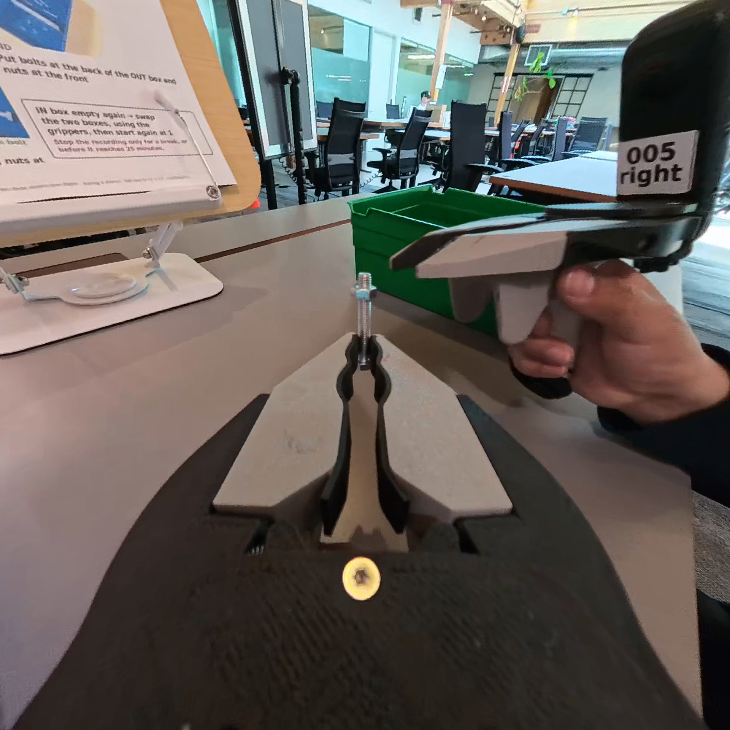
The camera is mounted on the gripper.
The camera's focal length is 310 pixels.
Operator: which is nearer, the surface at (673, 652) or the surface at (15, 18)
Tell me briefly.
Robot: The surface at (673, 652).
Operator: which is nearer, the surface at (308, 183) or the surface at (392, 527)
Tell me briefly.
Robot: The surface at (392, 527).
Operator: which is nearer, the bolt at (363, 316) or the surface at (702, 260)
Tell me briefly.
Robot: The bolt at (363, 316).
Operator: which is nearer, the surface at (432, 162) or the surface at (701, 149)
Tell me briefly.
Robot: The surface at (701, 149).
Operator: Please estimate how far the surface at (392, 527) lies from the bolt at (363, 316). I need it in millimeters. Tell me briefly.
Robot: I'd say 126 mm.
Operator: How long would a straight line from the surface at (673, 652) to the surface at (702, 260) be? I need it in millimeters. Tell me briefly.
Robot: Roughly 4543 mm.
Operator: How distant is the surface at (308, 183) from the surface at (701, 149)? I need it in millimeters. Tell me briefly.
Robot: That's roughly 4107 mm.
